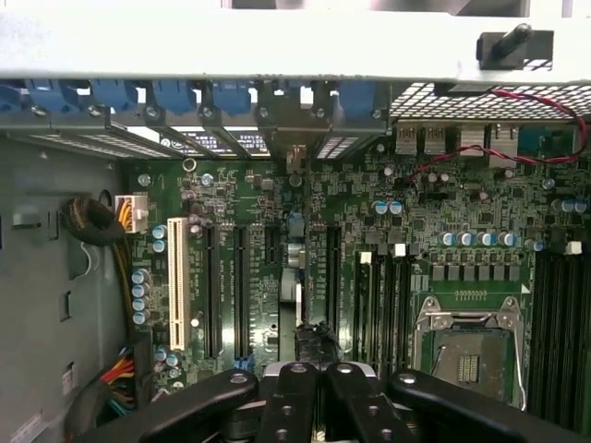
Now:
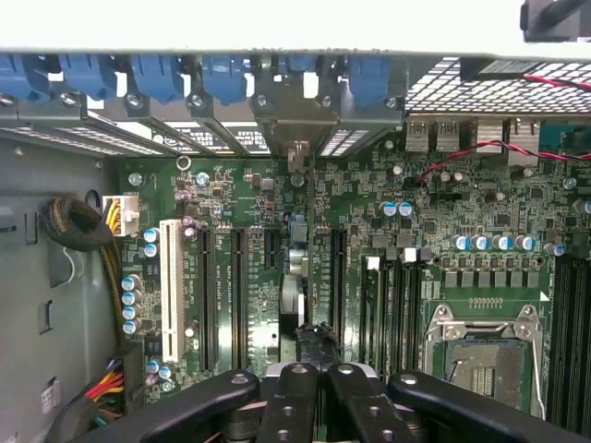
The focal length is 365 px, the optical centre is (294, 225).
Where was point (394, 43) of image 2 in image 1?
[373, 71]
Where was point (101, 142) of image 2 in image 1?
[116, 146]
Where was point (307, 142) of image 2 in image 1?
[305, 146]
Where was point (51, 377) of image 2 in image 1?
[69, 362]
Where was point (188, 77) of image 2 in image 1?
[200, 91]
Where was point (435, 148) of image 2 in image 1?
[423, 151]
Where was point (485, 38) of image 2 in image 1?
[447, 66]
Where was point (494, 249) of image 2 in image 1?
[478, 245]
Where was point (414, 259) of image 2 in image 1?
[403, 254]
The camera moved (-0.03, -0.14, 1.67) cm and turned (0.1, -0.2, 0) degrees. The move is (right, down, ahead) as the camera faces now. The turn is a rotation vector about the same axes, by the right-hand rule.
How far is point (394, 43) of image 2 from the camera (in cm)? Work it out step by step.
In image 1: (373, 71)
Lens distortion: small
Without the rotation = (373, 71) rotated by (-0.1, 0.2, 0) degrees = (374, 72)
Disparity in y = 72 - 43 = 29 px
Pixels from centre = 72 - 225 = -153 px
Depth = (focal length * move down - pixels from centre * move ahead) / disparity = (365 * (-0.14) - (-153) * 1.67) / 29 = (-51.1 - (-255.51)) / 29 = 204.41 / 29 = 7.0 cm
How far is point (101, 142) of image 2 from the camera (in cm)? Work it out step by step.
In image 1: (116, 146)
Lens distortion: small
Without the rotation = (116, 146) rotated by (-0.1, 0.2, 0) degrees = (118, 147)
Disparity in x = 118 - 101 = 17 px
Pixels from centre = 118 - 294 = -176 px
Depth = (focal length * move right - pixels from centre * move ahead) / disparity = (365 * (-0.03) - (-176) * 1.67) / 17 = (-10.95 - (-293.92)) / 17 = 282.97 / 17 = 16.6 cm
